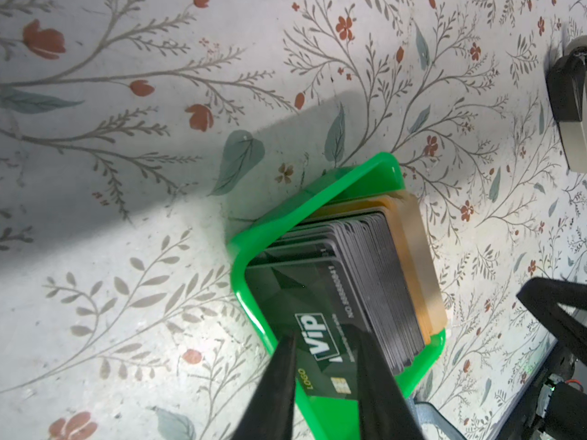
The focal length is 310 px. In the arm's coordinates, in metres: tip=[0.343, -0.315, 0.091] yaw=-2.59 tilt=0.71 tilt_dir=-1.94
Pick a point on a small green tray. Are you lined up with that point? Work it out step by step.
Small green tray: pixel (375, 178)
Going straight down, the gripper lands at: (237, 276)
Error right in the image ≈ 0.060 m
Error up in the image ≈ 0.045 m
Image right, in the arm's axes = (cos(yaw), sin(yaw)) = (cos(-2.59), sin(-2.59)) = (-0.852, -0.524)
Image up, in the arm's axes = (-sin(yaw), cos(yaw)) = (0.524, -0.852)
Move = error right × image right + error up × image up = 0.060 × (-0.852, -0.524) + 0.045 × (0.524, -0.852) = (-0.028, -0.070) m
New position = tip + move = (0.343, -0.315) + (-0.028, -0.070) = (0.315, -0.385) m
Length of the move = √((-0.028)² + (-0.070)²) = 0.075 m
Lined up (within 0.02 m)? 0.075 ≥ 0.02, so no
